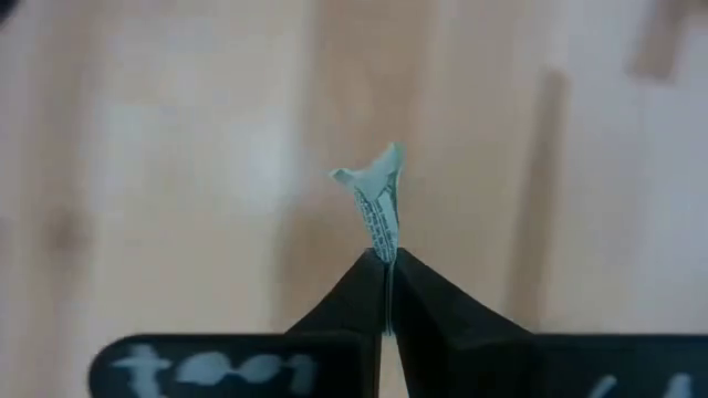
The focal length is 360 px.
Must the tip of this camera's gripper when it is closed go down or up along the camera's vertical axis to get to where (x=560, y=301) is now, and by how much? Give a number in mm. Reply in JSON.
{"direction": "down", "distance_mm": 18}

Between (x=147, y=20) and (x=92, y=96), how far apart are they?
1.55 inches

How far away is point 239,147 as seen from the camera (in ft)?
0.472

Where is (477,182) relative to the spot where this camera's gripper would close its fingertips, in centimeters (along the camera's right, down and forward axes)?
(3.6, -2.7, 2.7)

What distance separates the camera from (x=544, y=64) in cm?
13.1

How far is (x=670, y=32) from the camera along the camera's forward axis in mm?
126

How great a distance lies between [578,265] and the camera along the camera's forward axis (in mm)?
135

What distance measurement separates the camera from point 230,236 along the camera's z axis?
14.6 cm

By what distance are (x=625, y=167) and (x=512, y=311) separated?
6.8 cm

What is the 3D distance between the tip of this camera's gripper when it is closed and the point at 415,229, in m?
0.034

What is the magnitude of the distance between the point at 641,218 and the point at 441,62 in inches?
3.70

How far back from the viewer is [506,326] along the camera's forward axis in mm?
62

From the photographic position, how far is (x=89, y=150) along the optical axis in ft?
0.492

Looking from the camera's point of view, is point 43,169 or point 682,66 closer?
point 682,66

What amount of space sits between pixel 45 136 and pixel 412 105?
15.5cm

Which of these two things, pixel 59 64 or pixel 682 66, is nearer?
pixel 682 66

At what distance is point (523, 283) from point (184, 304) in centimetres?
13.8

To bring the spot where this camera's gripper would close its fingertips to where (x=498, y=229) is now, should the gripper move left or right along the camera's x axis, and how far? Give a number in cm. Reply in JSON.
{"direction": "right", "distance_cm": 4.4}

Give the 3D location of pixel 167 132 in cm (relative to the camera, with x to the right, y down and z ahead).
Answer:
(-7.7, -2.9, 14.6)

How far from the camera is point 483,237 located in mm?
137

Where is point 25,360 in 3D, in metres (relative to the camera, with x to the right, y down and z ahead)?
(-0.148, 0.071, 0.159)

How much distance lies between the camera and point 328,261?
0.143 meters

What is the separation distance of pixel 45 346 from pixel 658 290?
9.99 inches

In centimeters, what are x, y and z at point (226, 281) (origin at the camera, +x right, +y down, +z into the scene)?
(-5.4, 3.2, 14.8)

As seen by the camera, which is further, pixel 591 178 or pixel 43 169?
pixel 43 169
